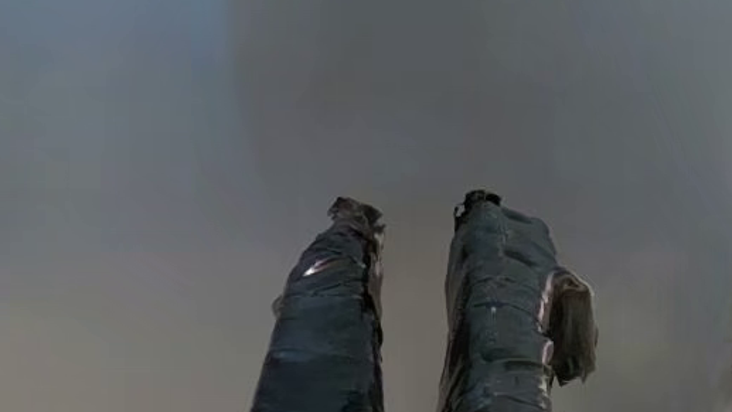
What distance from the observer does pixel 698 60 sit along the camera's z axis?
215 millimetres

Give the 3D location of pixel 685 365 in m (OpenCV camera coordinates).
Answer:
(0.094, 0.048, 0.277)

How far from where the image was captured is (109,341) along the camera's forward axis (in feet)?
0.891

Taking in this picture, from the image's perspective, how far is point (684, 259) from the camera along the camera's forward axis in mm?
251

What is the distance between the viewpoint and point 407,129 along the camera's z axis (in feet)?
0.740

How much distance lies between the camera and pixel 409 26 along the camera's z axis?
210mm

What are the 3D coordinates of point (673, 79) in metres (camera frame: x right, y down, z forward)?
(0.068, -0.027, 0.218)

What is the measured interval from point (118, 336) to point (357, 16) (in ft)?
0.406

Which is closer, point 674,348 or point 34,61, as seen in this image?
point 34,61

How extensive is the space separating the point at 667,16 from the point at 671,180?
0.044 m

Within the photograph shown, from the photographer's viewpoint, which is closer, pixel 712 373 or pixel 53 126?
pixel 53 126

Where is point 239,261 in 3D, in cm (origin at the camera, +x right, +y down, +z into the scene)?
(-3.5, 1.5, 25.1)

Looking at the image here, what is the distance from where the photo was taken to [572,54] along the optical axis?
215 millimetres

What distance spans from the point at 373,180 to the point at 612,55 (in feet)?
0.202

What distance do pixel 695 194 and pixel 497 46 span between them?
0.067 m

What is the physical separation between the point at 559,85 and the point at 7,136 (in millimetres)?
134

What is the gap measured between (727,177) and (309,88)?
10.4 centimetres

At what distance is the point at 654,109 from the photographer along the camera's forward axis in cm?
22.3

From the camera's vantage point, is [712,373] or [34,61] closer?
[34,61]

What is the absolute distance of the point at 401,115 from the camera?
0.224 meters

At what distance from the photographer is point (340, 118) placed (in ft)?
0.733
